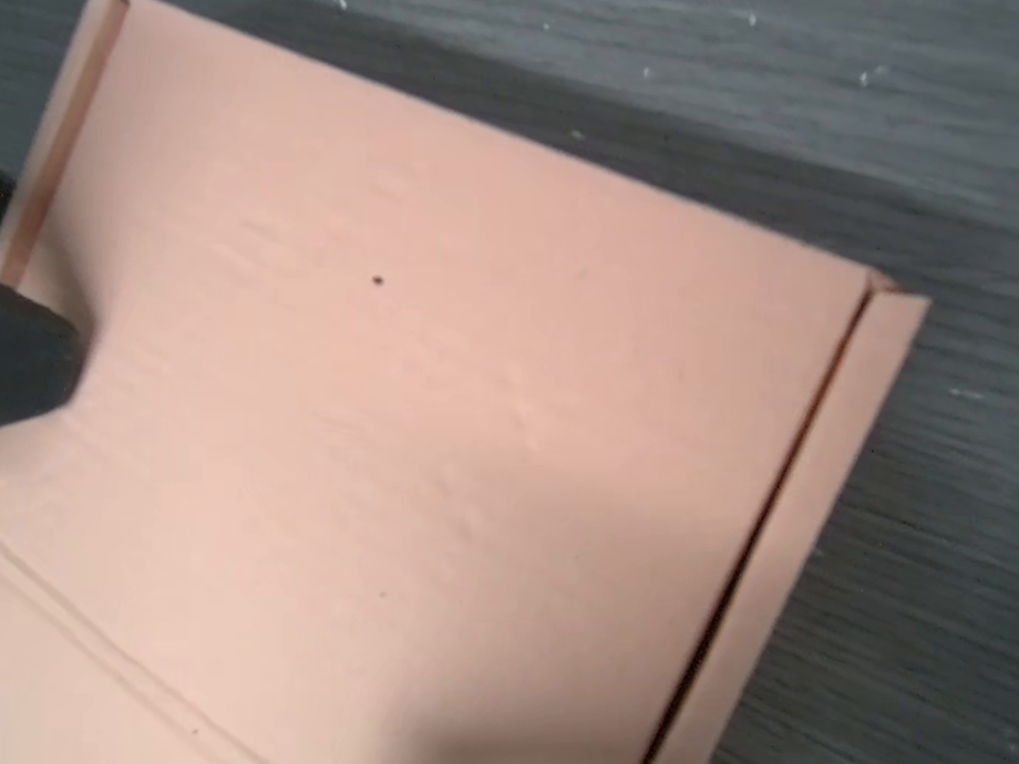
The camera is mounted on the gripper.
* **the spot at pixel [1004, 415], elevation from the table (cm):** 0.0
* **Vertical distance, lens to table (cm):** 14.4
